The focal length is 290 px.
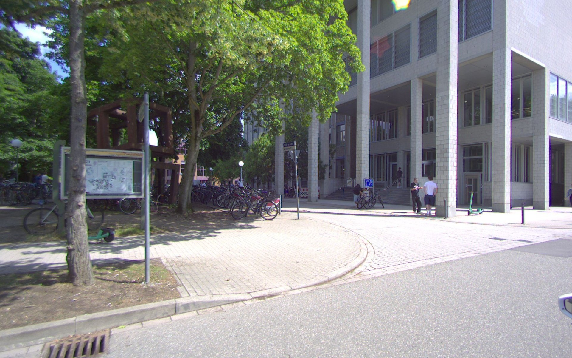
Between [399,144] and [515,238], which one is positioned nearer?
[515,238]

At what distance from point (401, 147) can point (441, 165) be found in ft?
50.4

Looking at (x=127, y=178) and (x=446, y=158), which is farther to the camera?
(x=446, y=158)

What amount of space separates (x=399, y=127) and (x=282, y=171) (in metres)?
12.2

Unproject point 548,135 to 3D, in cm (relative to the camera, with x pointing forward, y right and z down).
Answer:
(2044, 1814, -306)

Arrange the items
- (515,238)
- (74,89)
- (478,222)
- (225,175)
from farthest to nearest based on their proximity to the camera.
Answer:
(225,175)
(478,222)
(515,238)
(74,89)

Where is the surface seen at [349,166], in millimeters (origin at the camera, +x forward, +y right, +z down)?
(35874, 7441, -1713)

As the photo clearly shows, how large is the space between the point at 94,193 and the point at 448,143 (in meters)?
14.1

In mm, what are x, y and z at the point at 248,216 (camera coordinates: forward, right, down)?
(11097, -1519, 1291)

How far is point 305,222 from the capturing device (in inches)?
402

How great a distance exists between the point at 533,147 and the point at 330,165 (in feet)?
70.4

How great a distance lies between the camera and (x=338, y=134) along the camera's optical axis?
38739mm

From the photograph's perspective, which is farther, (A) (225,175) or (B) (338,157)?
(A) (225,175)

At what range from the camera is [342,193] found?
2872 cm

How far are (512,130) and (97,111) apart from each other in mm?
25609

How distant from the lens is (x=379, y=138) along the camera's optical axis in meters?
31.0

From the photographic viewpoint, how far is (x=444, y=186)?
45.0 feet

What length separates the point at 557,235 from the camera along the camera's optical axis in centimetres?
937

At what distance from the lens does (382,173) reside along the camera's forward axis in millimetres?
31708

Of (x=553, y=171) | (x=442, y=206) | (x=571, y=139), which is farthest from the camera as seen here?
(x=553, y=171)

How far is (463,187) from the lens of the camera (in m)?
24.0

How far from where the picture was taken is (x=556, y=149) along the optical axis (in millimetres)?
27437

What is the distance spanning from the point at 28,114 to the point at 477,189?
144 ft
